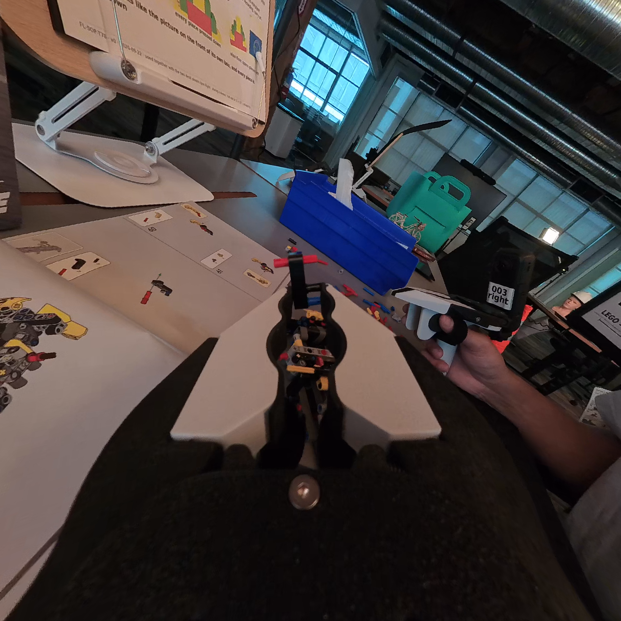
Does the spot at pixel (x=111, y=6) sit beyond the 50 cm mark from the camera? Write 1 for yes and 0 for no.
0

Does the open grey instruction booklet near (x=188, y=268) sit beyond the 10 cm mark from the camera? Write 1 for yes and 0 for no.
1

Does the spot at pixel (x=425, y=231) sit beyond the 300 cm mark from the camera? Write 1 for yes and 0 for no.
0

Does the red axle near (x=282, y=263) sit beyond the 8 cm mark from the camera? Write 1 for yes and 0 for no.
1

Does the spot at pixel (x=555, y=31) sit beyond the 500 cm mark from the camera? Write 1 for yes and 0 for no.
0

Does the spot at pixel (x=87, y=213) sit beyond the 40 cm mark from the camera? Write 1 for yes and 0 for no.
0

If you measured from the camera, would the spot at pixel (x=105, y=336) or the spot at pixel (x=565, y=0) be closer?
The spot at pixel (x=105, y=336)

